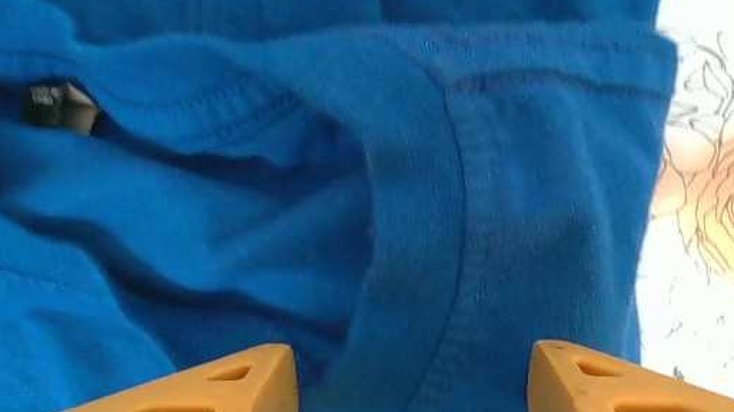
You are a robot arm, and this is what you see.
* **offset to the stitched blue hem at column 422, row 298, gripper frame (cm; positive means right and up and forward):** +0.2, +1.0, +0.6
